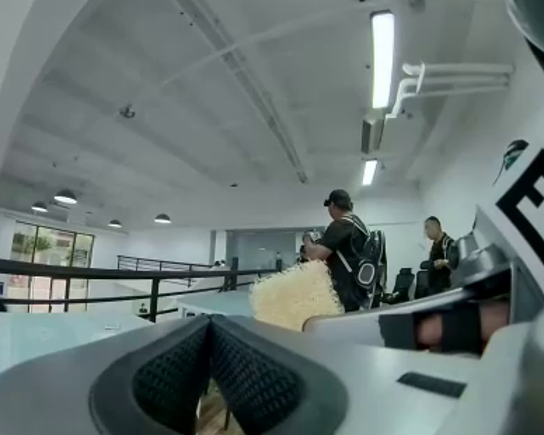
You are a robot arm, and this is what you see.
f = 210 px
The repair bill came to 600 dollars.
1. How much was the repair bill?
600 dollars
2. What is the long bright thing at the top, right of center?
Light
3. Okay, point x=212, y=176 versus point x=135, y=162: which one's closer to the camera? Answer in a sentence.
Looking at point x=212, y=176 and point x=135, y=162, the camera sits closer to point x=135, y=162.
4. From the camera, how far is point x=35, y=134? Tell me briefly.
Point x=35, y=134 has a depth from the camera of 2.53 m.
5. please estimate depth for the sponge located at x=296, y=293
Answer in a sentence.
The camera is separated from the sponge located at x=296, y=293 by 0.16 m.
6. How far apart, point to point, are the sponge located at x=296, y=293 and point x=212, y=176? Answer in a sentence.
The estimated distance from point x=212, y=176 to the sponge located at x=296, y=293 is 6.12 m.
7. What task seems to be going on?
A gripper seems to be handling a soft, cream-colored object.
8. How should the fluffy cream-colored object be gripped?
Gently, around its middle
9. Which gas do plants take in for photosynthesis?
Carbon dioxide
